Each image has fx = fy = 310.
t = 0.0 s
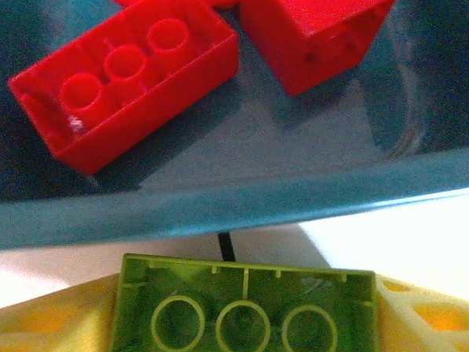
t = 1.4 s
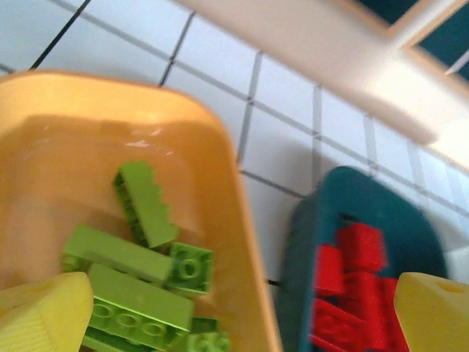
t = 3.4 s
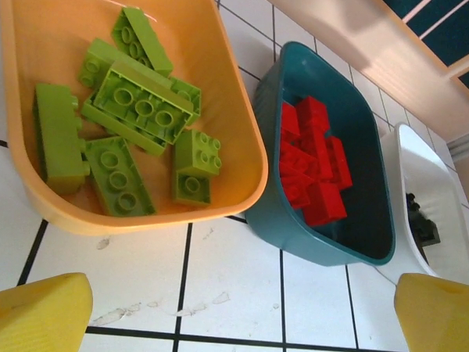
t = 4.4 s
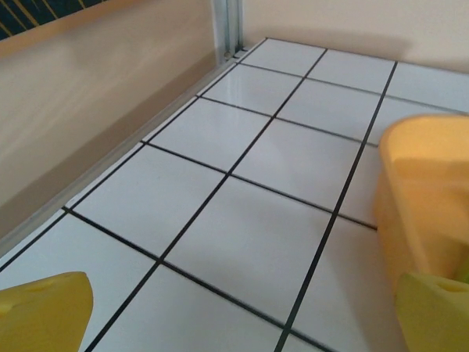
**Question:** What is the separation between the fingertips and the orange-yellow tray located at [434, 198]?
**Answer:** Around 22.2 cm, I'd say.

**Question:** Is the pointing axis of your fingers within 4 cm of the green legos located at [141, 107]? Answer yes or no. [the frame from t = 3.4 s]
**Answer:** No

